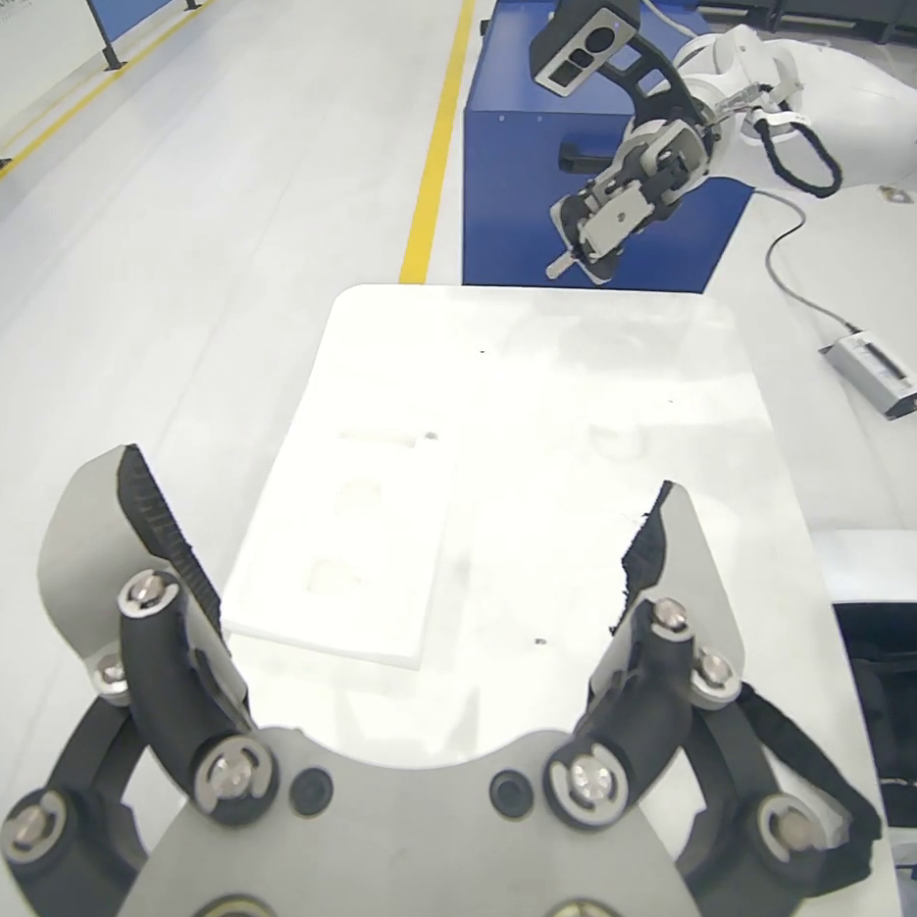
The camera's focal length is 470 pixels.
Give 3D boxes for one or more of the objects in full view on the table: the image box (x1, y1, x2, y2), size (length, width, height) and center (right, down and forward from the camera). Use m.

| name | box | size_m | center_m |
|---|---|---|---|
| white foam tray | [223, 425, 455, 669] | [0.253, 0.199, 0.041] | [-0.116, 0.077, 0.495] |

